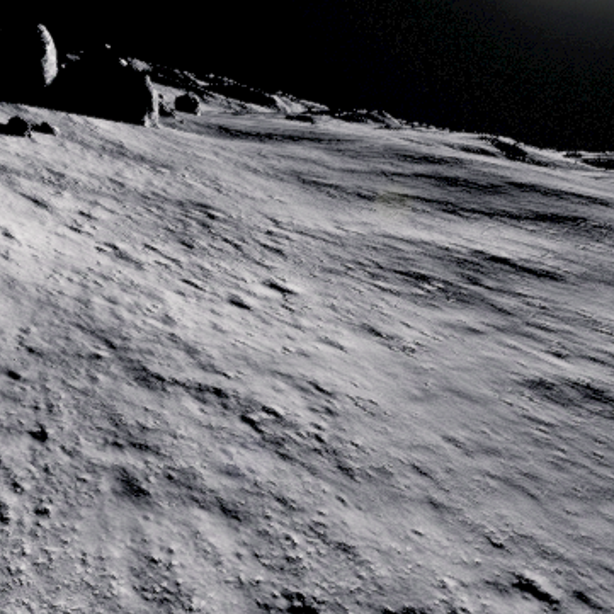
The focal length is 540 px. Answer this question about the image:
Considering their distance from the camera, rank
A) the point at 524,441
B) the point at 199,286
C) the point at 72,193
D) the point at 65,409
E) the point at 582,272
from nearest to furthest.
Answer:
1. the point at 65,409
2. the point at 524,441
3. the point at 199,286
4. the point at 72,193
5. the point at 582,272

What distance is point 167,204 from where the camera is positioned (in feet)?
104

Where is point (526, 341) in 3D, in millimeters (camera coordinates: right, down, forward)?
(8956, 1392, 21736)

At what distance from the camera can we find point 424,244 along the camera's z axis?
36297mm

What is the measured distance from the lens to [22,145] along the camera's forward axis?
3509 centimetres

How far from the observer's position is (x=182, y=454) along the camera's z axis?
10890 mm

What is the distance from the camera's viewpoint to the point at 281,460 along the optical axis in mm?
11443

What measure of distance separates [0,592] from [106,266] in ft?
44.9

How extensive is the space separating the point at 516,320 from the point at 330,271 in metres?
8.83

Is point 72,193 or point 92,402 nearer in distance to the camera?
point 92,402

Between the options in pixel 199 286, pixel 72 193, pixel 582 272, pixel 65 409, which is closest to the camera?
pixel 65 409

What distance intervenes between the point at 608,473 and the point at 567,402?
12.3ft

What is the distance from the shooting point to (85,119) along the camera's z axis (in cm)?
5229

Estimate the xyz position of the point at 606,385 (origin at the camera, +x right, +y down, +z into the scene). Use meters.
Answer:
(10.60, 2.77, 18.74)

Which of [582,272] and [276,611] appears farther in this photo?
[582,272]

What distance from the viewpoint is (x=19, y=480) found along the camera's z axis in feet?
30.3

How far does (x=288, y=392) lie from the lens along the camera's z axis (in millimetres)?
14221

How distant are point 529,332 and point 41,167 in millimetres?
27280

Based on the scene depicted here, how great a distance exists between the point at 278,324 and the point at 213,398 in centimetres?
575

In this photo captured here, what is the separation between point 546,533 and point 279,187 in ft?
131

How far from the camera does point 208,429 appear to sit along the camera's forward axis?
1192 cm

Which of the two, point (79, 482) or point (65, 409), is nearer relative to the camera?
point (79, 482)

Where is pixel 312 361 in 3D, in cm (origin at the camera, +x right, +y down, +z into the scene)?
(19, 164, 1629)
